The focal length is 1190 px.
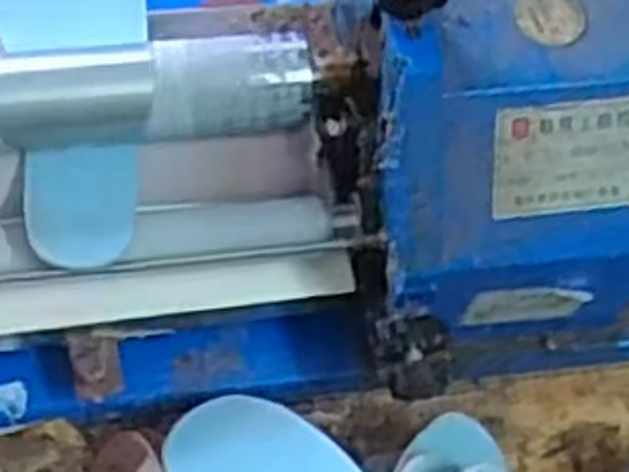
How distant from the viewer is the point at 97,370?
25.62 inches

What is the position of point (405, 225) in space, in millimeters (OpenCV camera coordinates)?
(45, -5, 600)

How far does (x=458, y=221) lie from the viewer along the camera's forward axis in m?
0.611

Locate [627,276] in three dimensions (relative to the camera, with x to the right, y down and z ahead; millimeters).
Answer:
(174, 23, 675)

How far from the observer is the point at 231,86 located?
0.612 m

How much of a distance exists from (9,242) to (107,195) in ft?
0.196

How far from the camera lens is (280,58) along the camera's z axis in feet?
2.012

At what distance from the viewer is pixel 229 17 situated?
0.721 meters

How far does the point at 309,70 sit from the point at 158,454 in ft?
0.732

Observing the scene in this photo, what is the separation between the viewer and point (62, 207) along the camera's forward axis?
617mm

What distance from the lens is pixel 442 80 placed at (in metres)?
0.577

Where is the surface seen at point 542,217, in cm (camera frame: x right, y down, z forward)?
(11.8, -0.9, 62.9)

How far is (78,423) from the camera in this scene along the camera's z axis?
0.706m

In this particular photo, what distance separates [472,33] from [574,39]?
0.172 ft

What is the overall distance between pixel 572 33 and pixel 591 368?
0.252m

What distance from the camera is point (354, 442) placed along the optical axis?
0.729 meters

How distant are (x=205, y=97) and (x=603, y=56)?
0.201 meters

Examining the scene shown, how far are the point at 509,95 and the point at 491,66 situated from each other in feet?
0.059
